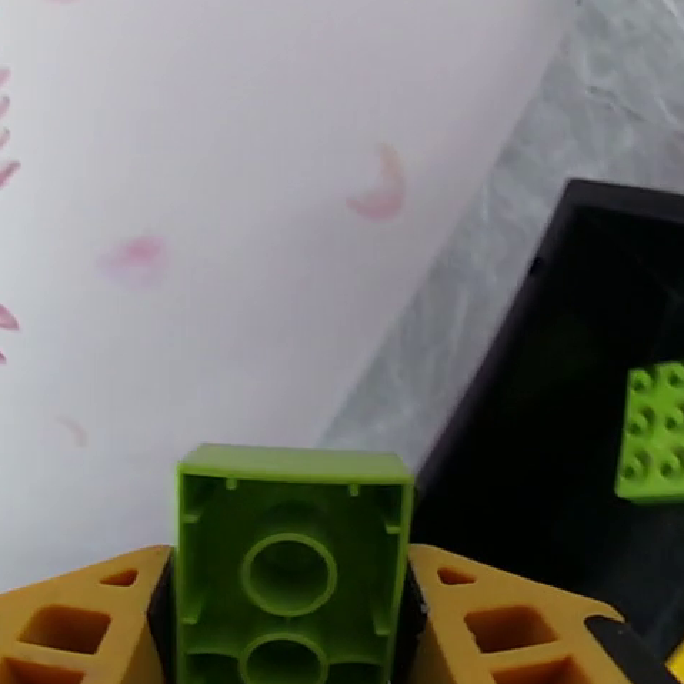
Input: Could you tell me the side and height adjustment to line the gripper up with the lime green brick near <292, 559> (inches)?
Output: left: 0.0, then up: 0.5
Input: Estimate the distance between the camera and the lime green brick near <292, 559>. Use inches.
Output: 3.0
